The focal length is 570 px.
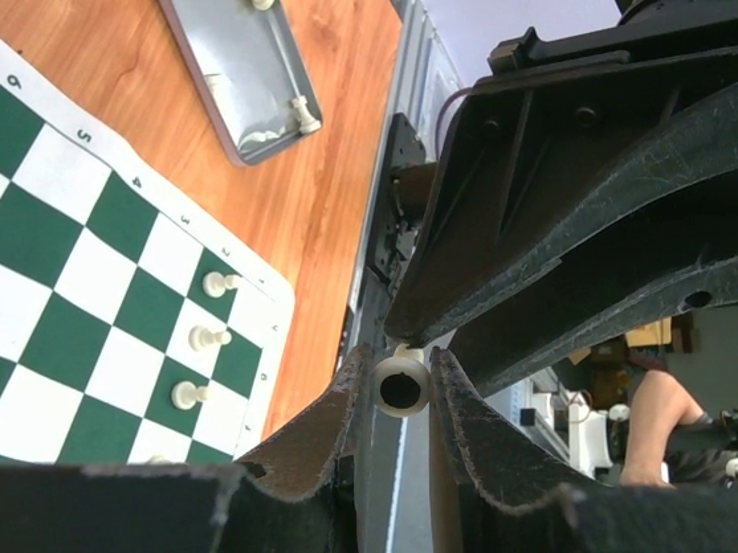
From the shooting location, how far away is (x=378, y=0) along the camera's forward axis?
0.639 m

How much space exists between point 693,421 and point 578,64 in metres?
1.146

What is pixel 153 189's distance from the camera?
13.36 inches

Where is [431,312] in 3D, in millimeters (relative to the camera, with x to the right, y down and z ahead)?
(16, 9, 147)

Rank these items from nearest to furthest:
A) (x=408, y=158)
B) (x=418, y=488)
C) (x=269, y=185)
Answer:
(x=269, y=185)
(x=418, y=488)
(x=408, y=158)

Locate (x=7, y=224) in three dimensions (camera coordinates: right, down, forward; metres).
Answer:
(-0.161, -0.023, 0.266)

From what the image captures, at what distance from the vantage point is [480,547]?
5.0 cm

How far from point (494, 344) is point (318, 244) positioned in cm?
32.5

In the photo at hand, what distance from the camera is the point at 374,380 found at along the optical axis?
5.11 inches

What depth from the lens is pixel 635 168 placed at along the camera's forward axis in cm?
13.0

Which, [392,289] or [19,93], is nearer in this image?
[19,93]

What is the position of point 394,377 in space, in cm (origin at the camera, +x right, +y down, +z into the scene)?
(0.6, 2.5, 13.9)

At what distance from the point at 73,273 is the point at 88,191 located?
0.144 feet

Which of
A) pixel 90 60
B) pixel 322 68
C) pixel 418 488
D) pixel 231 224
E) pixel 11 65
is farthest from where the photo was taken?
pixel 418 488

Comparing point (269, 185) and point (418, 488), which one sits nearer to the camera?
point (269, 185)

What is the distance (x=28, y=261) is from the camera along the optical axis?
0.272 meters

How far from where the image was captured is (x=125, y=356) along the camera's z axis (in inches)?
12.15

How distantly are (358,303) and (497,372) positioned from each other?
36.3 centimetres

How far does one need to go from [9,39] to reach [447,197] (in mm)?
239

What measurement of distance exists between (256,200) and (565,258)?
28.4cm

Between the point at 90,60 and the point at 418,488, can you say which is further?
the point at 418,488

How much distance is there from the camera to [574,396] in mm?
1116

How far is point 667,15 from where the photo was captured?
0.151m
